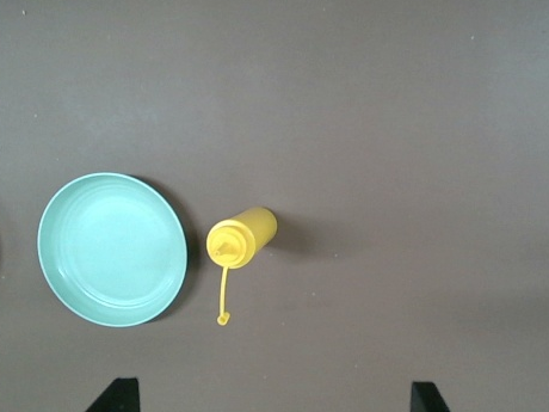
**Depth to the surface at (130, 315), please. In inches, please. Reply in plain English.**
The camera is separated from the surface at (130, 315) by 23.9 inches.

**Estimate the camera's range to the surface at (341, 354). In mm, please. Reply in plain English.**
From the lens, the surface at (341, 354) is about 579 millimetres away.

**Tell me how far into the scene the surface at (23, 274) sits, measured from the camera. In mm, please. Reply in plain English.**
Seen from the camera, the surface at (23, 274) lies at a depth of 650 millimetres.

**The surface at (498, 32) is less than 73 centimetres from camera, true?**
Yep

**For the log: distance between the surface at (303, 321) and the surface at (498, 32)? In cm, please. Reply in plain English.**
The distance from the surface at (303, 321) to the surface at (498, 32) is 41.1 centimetres.

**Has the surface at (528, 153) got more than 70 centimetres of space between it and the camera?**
Nope

